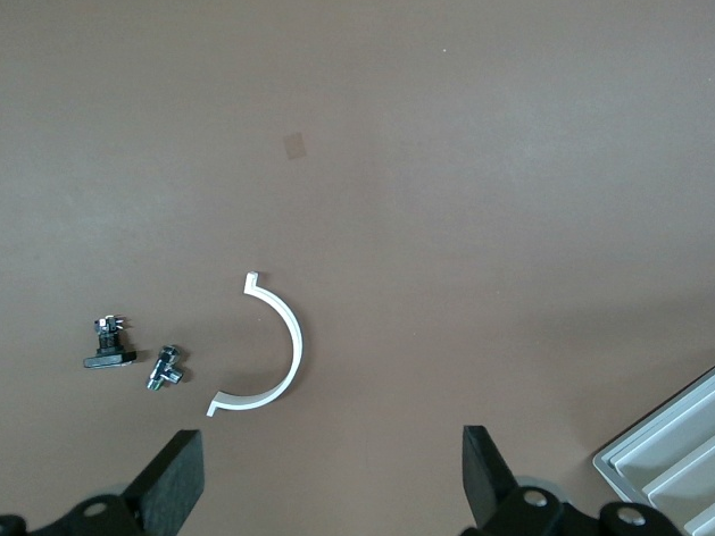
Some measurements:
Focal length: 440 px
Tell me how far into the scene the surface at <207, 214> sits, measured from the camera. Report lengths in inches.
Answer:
Depth: 21.9 in.
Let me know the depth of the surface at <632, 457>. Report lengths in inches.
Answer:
It's roughly 21.5 in from the lens.
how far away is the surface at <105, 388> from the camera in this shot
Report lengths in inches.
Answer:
It's about 22.9 in away.
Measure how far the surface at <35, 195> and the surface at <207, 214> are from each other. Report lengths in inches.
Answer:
Best guess: 8.7 in.
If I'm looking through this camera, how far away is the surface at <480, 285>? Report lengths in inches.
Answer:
The surface at <480, 285> sits about 21.9 in away.
